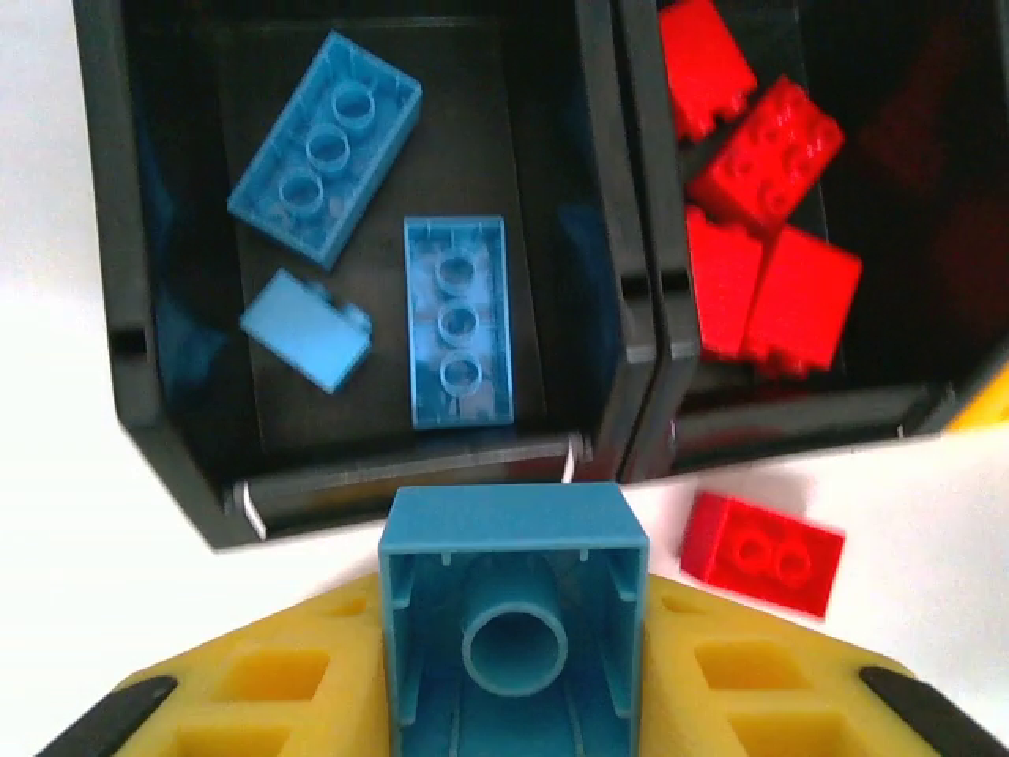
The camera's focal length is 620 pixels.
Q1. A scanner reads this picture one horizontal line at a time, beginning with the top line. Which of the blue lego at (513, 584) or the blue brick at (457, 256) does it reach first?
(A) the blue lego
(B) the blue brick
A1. (B) the blue brick

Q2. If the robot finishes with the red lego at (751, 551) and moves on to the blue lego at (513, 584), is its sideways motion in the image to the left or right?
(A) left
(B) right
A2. (A) left

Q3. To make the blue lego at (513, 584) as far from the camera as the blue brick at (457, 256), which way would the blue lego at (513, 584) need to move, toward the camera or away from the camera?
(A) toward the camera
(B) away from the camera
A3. (B) away from the camera

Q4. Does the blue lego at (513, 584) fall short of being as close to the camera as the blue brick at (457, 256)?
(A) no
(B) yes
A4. (A) no

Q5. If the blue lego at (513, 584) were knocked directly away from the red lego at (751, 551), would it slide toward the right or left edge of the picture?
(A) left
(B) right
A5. (A) left

